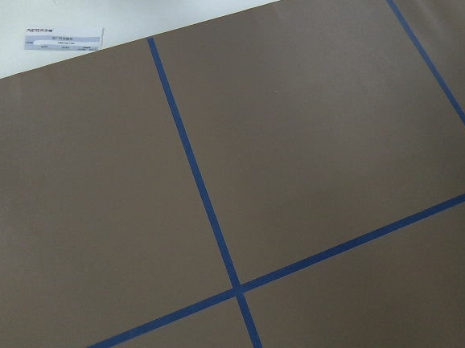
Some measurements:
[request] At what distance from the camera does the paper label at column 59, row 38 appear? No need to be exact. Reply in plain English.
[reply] Measured from the camera, the paper label at column 59, row 38 is 69 cm away.
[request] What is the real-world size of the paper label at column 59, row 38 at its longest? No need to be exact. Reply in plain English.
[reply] At full length, the paper label at column 59, row 38 measures close to 14 cm.
